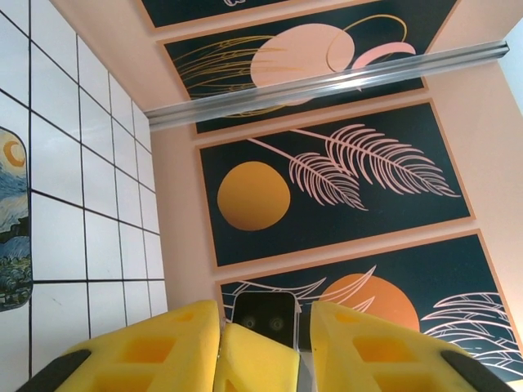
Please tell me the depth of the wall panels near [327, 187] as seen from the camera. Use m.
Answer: 0.797 metres
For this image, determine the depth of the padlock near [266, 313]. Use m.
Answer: 0.203 metres
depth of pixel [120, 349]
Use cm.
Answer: 6.5 centimetres
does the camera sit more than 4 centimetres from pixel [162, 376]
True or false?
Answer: true
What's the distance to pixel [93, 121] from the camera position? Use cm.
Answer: 52.6 centimetres
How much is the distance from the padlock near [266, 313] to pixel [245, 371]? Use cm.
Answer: 9.9 centimetres
